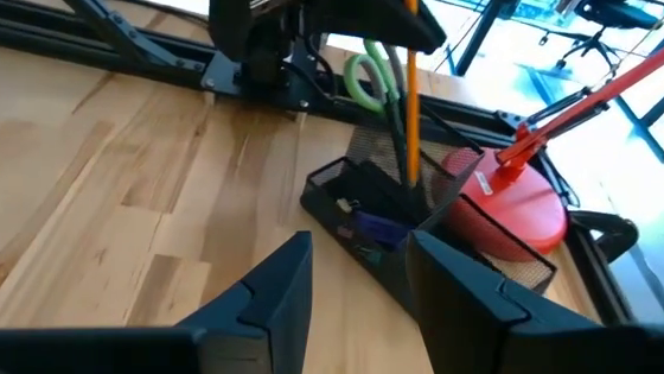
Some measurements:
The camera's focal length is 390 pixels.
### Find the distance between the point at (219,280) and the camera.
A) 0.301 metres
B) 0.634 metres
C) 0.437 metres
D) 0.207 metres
A

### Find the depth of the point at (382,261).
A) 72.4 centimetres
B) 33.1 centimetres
B

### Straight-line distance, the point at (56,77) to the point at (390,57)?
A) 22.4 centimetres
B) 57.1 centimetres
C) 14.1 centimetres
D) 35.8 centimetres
D

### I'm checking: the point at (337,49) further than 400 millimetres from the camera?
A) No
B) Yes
B

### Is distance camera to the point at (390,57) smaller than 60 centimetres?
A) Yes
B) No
A

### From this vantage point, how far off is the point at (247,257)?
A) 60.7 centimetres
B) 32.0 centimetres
B

